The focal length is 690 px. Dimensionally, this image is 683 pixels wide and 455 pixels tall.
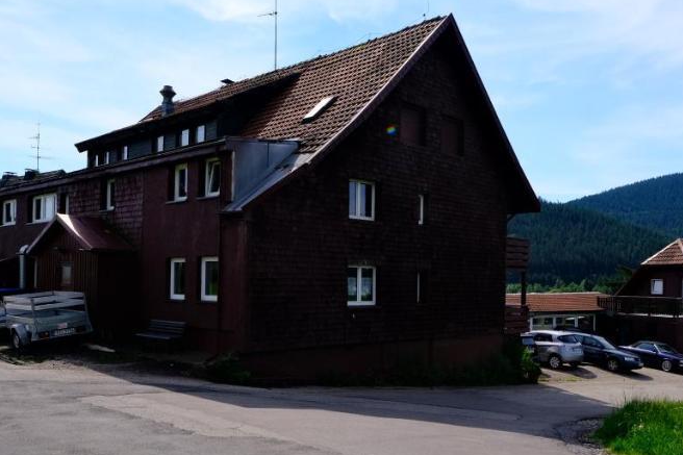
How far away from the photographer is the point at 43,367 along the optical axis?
59.6 ft

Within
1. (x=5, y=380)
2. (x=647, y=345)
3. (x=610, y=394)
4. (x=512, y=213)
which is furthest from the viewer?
(x=647, y=345)

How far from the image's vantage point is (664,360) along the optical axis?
111 ft

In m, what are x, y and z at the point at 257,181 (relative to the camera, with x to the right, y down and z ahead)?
(-2.18, -1.20, 19.42)

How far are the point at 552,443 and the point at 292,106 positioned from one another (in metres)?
15.2

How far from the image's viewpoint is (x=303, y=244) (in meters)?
19.3

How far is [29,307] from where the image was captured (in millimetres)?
20545

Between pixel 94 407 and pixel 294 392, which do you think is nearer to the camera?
pixel 94 407

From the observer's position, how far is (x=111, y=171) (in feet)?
77.8

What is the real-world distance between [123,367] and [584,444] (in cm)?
1199

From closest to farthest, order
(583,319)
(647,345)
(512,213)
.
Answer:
1. (512,213)
2. (647,345)
3. (583,319)

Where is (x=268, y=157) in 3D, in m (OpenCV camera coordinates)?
(-1.93, -1.88, 19.80)

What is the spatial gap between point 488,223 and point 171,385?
44.5 ft

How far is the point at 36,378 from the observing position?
1592 centimetres

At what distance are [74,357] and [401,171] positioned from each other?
10.7m

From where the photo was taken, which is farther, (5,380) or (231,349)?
(231,349)

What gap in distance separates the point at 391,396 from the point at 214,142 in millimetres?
8258

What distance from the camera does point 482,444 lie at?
33.7 ft

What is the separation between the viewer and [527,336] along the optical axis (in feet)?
104

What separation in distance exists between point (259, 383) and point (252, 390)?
180 centimetres

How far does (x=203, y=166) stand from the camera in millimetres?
20584

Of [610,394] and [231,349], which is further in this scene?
[610,394]

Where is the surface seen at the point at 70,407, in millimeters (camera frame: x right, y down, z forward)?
(-4437, 3032, 12045)
